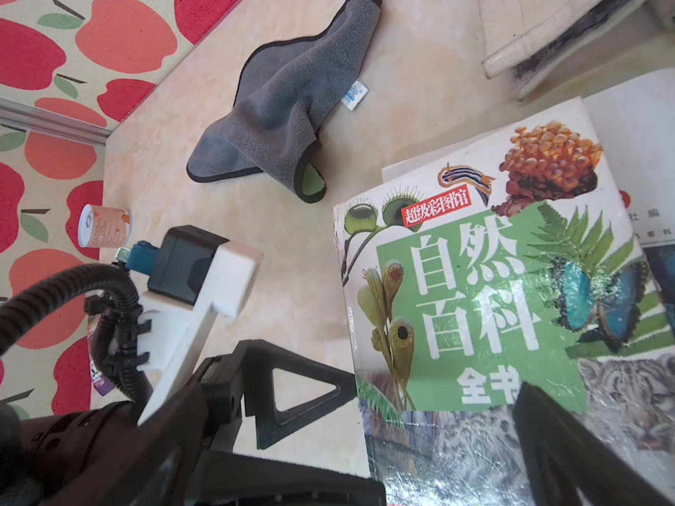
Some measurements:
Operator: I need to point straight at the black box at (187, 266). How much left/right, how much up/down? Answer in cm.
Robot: 7.6 cm left / 0.4 cm up
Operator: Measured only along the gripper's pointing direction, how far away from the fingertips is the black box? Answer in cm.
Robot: 6.2 cm
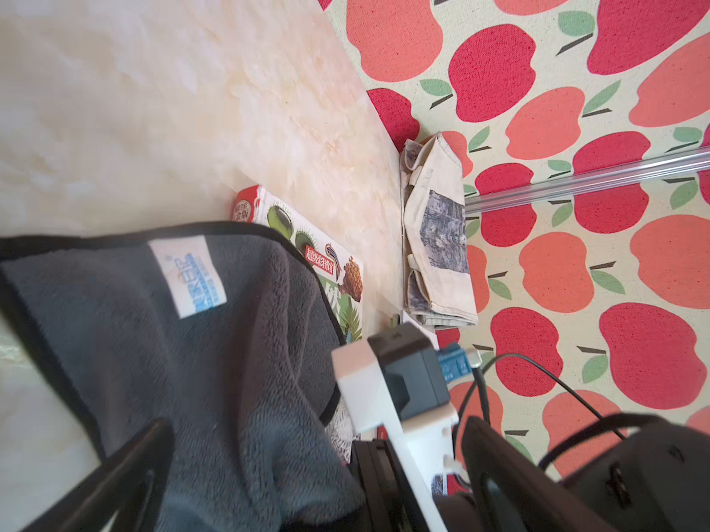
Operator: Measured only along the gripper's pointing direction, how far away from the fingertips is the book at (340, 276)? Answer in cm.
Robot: 20.1 cm
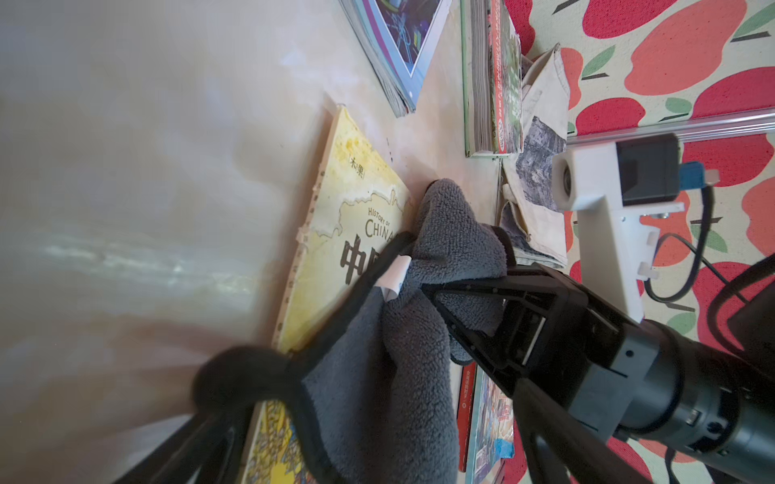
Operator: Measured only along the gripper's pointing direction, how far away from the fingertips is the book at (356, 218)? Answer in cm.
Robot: 6.6 cm
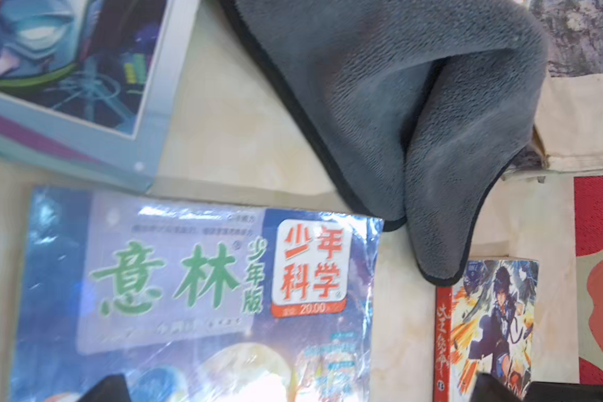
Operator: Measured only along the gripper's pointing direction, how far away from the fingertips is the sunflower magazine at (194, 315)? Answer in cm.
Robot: 6.9 cm
